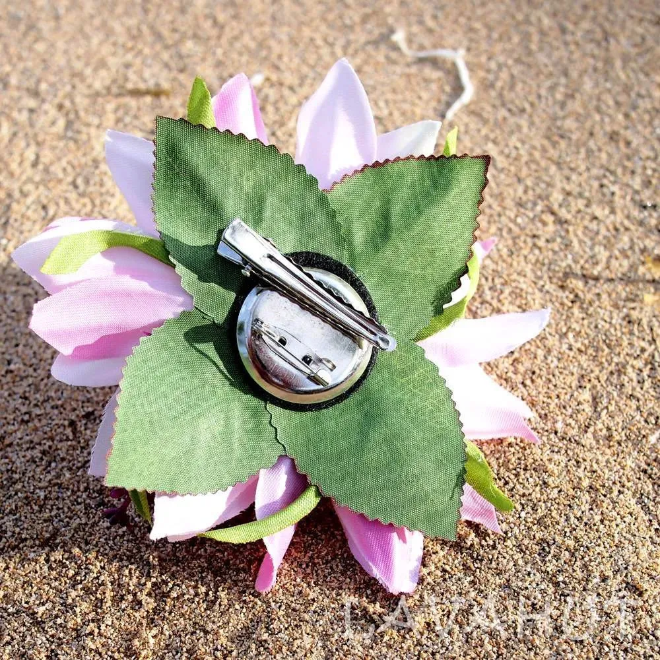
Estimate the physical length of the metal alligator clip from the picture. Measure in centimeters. About 4.5 centimeters
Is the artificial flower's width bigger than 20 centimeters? No
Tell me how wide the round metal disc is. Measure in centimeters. About 3.1 centimeters
